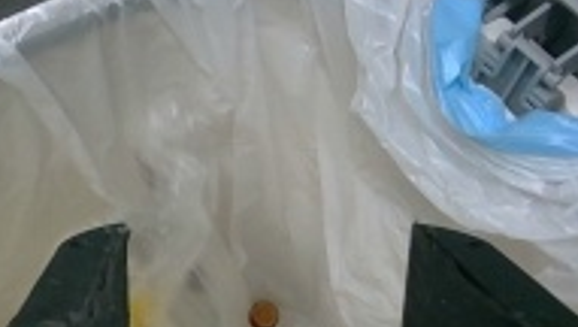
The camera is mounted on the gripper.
**Can you tell how far the point seen at [494, 107] is from the camera? In metres, please.**
0.182 m

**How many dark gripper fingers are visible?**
Two fingers

**I'd like the distance from the camera to the surface at [4, 37]. In metres, please.**
0.178 m

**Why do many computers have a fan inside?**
The fan moves air over the hot parts to stop them overheating.

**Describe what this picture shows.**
A gripper's two dark fingers reach over a pale, translucent plastic liner with a small round orange-brown object at the bottom, a yellow patch nearby, and blue plastic beside grey parts at the upper right.

**distance from the surface at [4, 37] to the point seen at [494, 107]? In metres, please.**
0.133 m

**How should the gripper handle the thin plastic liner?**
Pinch it gently and move slowly so that it doesn't tear.

